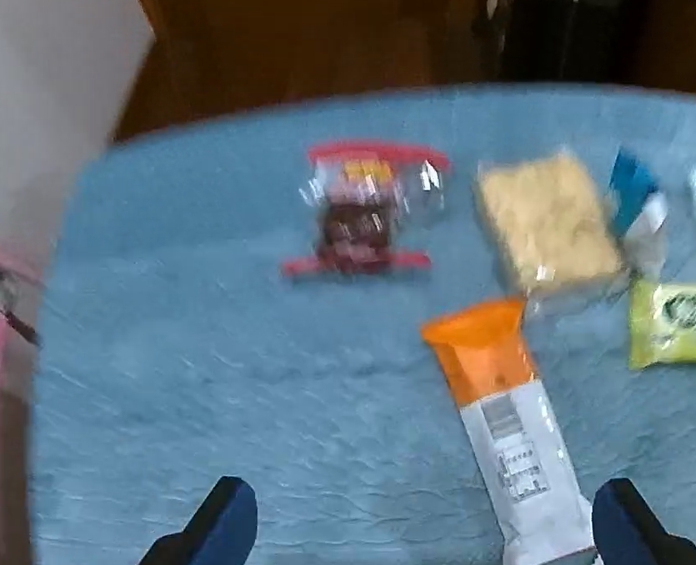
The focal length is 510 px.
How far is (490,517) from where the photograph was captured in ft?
0.70

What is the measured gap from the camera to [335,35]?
4.305 ft

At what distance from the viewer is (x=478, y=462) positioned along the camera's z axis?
22.1 centimetres

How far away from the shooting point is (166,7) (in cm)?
128.6

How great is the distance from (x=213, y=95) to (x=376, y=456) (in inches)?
49.21

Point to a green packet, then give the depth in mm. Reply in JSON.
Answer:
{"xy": [688, 315], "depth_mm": 222}

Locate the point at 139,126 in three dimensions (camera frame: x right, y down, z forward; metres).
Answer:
(-0.570, -0.433, 1.271)

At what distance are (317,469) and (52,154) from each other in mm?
1056

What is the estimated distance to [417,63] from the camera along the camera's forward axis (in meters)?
1.23

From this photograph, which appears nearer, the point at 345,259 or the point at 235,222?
the point at 345,259

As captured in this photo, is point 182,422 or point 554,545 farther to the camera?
point 182,422

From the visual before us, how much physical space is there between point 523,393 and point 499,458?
3.1cm

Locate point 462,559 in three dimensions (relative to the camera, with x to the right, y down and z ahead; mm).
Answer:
(51, 128, 208)

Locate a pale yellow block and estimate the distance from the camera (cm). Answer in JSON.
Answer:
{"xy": [548, 227], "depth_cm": 24.0}

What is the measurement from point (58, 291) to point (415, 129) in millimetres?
250

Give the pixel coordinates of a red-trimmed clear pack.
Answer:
(368, 215)

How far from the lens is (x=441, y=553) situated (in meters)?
0.21

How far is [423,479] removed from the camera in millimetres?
226

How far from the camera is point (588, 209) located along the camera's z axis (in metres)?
0.24

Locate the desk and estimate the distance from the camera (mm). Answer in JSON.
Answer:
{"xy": [254, 387], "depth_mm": 257}

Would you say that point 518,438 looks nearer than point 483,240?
Yes

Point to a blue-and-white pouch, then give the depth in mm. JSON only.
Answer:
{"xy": [638, 207], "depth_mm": 204}
